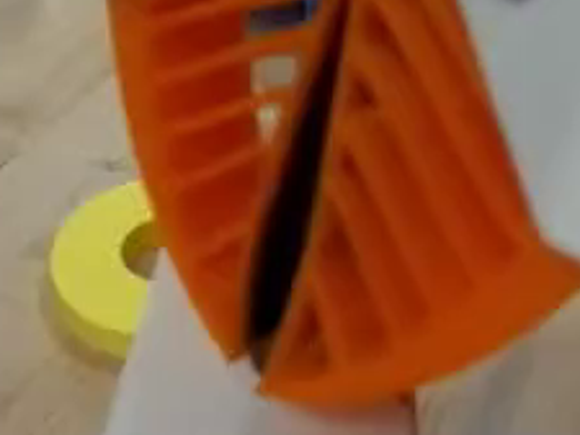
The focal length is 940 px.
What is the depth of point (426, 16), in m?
0.117
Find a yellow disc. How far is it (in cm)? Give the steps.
Position in the image: (96, 284)
Edge pixels: (49, 260), (133, 272)
Span in pixels = √((133 - 49)² + (272 - 260)²) = 85 px
Actual span ≈ 3.2 cm
Depth = focal length × actual span / span in pixels = 940 × 3.2 / 85 = 35.4 cm
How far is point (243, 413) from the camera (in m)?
0.145
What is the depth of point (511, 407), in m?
0.342
